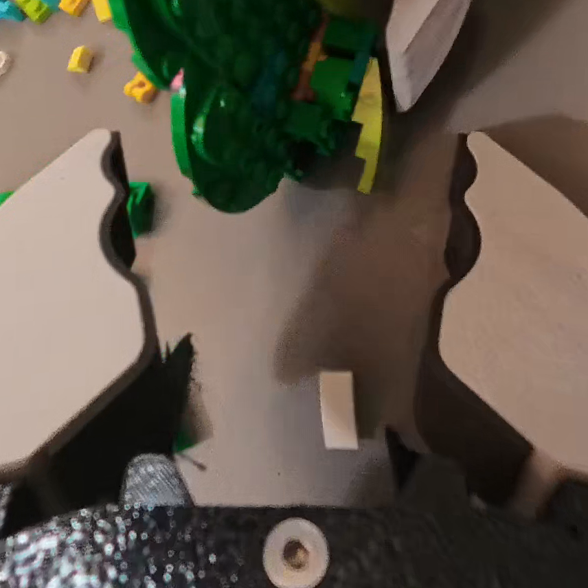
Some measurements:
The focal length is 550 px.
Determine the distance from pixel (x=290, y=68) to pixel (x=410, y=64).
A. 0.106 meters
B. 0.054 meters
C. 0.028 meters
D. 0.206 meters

C

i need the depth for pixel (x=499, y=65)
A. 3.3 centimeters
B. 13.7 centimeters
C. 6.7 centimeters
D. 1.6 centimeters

B

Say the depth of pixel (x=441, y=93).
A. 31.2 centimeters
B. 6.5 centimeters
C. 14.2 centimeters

C

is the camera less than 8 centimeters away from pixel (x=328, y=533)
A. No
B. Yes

B

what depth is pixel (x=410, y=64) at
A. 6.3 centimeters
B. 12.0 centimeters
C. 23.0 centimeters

B

